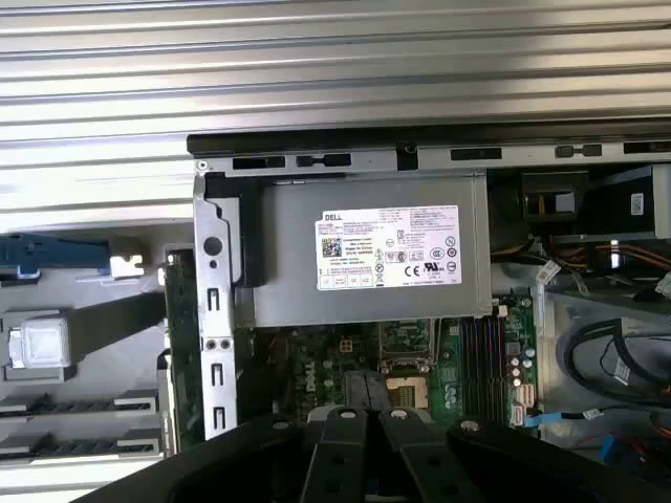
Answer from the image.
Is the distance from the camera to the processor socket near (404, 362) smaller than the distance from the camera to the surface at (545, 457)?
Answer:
no
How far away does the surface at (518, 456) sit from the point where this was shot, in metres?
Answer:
0.092m
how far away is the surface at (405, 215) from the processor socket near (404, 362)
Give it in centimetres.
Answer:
18.1cm
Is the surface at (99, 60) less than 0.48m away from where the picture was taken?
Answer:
yes
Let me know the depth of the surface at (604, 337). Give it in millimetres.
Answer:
383mm
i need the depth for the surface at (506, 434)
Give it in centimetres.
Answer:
10.1cm
